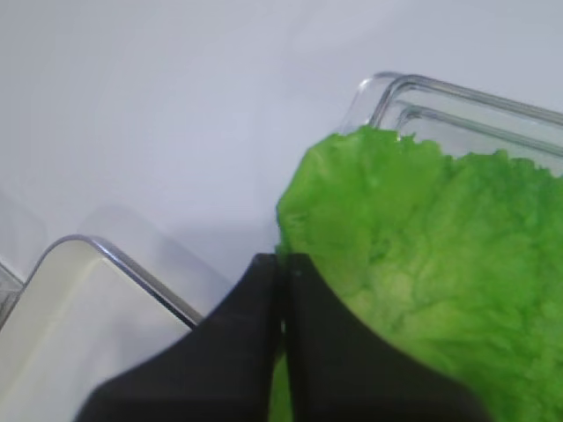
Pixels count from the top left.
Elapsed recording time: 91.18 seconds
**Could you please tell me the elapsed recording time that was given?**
The elapsed recording time is 91.18 seconds.

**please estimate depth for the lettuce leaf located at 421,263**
16.2 centimetres.

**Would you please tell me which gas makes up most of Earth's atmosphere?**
Nitrogen

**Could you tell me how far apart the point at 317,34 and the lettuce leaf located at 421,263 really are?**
15.0 centimetres.

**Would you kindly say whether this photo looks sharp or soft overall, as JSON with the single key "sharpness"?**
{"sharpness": "soft"}

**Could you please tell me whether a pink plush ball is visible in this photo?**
No, there isn't one.

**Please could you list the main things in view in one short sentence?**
There is a bright green, ruffled leaf-like item, some shallow containers on a pale surface, and a dark, blurry gripper.

